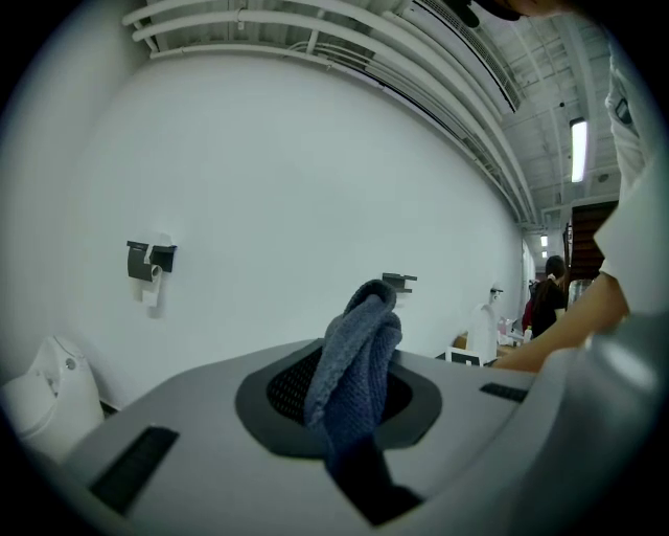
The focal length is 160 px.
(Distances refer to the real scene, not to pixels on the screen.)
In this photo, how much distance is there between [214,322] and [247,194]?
538mm

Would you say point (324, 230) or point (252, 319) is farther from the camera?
point (324, 230)

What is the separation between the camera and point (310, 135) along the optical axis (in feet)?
2.204

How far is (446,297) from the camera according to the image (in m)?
1.010

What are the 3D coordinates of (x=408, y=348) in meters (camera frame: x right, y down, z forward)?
(0.471, 0.531, 0.868)

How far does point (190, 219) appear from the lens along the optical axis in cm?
48.8

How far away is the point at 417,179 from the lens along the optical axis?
3.055ft

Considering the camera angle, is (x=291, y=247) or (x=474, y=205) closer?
(x=291, y=247)

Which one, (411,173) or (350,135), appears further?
(411,173)

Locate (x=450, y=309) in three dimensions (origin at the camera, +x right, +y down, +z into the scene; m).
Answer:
(0.899, 0.352, 1.027)

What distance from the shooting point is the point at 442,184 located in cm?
104.1

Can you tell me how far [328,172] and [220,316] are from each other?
800mm

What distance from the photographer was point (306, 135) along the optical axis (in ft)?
2.177

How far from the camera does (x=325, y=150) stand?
0.698 meters

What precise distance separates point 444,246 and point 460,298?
0.489 metres

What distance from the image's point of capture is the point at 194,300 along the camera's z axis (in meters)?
0.493

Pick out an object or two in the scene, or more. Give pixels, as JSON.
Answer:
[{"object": "cloth", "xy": [354, 350]}]

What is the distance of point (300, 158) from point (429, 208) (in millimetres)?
877
